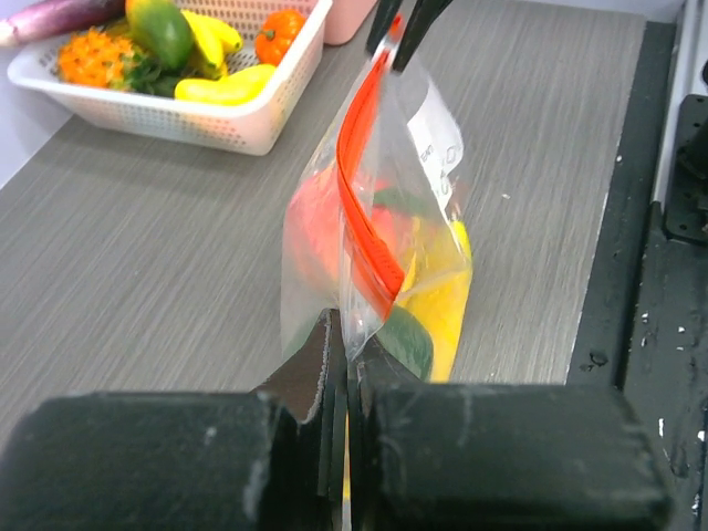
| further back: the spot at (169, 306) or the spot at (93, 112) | The spot at (93, 112). |
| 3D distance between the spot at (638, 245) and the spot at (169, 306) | 47.4cm. |
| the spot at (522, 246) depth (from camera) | 42.8cm. |
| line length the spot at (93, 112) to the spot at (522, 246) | 51.6cm. |
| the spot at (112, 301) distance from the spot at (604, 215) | 52.0cm. |
